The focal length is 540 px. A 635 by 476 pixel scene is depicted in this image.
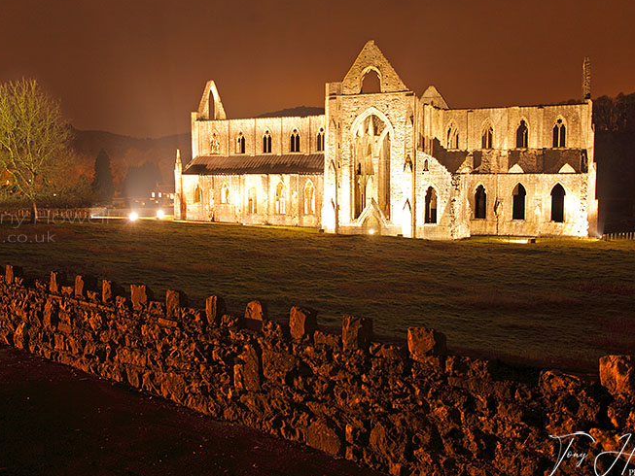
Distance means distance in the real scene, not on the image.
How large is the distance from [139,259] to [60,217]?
23405 mm

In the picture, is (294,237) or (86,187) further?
(86,187)

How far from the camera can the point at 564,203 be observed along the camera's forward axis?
44763 mm

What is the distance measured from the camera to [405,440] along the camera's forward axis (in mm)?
6315

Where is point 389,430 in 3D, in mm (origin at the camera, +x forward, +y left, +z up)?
(6455, -848, -2277)

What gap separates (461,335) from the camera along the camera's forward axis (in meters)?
13.5

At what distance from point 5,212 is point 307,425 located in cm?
4653

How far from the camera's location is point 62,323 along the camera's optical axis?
1077 centimetres

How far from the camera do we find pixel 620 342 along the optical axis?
43.6 ft

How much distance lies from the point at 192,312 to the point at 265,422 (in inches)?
83.4

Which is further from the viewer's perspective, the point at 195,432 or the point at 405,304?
the point at 405,304

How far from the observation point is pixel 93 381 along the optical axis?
9961 millimetres

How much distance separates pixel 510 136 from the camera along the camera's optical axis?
50.5 meters

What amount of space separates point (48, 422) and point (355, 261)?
69.8ft

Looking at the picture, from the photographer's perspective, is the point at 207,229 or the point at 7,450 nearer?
the point at 7,450

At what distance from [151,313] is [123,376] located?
1.50m

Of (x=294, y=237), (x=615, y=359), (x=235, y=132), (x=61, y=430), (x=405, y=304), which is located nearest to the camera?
(x=615, y=359)

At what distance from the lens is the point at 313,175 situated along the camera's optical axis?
52322 millimetres

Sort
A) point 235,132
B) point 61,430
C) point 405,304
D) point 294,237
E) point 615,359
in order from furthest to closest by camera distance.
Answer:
1. point 235,132
2. point 294,237
3. point 405,304
4. point 61,430
5. point 615,359

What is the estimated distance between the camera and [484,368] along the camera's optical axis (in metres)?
5.75

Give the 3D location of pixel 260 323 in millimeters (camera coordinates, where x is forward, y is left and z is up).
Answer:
(8036, 853, -1261)

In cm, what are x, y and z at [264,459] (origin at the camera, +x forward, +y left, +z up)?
(703, 69, -287)

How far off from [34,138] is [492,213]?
37964 millimetres
